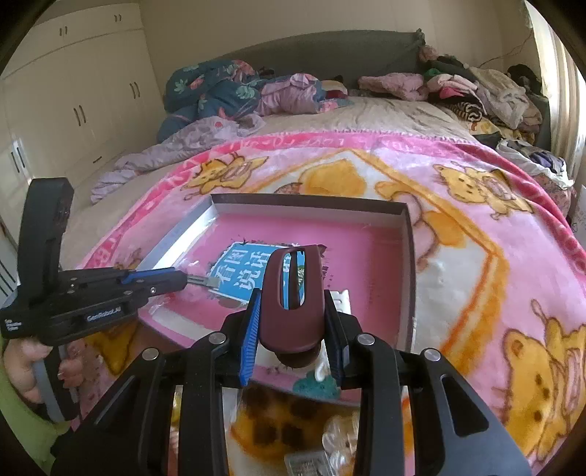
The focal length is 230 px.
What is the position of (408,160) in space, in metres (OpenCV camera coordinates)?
(0.256, -0.175, 0.423)

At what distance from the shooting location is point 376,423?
0.04m

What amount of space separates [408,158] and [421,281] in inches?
13.54

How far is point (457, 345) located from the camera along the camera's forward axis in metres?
0.14

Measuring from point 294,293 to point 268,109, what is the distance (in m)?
1.26

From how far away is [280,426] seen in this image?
5.18 inches

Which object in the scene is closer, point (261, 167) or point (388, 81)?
point (261, 167)

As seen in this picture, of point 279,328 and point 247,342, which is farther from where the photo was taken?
point 279,328

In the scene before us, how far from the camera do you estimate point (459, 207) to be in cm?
27.9

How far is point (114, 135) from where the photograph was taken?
1.62m

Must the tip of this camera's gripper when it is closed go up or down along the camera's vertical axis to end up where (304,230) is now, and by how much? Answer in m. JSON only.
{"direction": "up", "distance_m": 0.049}

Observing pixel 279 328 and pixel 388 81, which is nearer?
pixel 279 328

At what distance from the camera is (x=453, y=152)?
43.9cm

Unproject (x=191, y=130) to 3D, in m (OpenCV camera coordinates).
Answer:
(-0.464, -0.515, 0.888)

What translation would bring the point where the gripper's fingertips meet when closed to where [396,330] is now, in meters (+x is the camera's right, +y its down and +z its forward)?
(0.092, 0.043, 0.042)

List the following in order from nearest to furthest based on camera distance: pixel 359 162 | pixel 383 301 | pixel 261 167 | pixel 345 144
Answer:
pixel 383 301 → pixel 359 162 → pixel 261 167 → pixel 345 144

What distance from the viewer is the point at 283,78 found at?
3.341 ft

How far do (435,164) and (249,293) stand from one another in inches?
17.81

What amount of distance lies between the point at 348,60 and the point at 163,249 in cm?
191.9

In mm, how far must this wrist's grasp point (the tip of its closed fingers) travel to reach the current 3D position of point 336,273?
114

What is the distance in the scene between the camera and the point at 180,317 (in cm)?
22.1

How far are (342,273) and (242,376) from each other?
0.600ft

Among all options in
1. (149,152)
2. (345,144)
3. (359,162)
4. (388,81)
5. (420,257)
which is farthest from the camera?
(388,81)

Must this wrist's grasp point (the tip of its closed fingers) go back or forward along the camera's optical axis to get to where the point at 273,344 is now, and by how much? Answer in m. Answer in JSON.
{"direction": "back", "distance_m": 0.035}

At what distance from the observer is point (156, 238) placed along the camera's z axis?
349 millimetres

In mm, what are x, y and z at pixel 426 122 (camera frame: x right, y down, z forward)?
(550, -482, 698)

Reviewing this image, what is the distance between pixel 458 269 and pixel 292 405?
0.717 ft
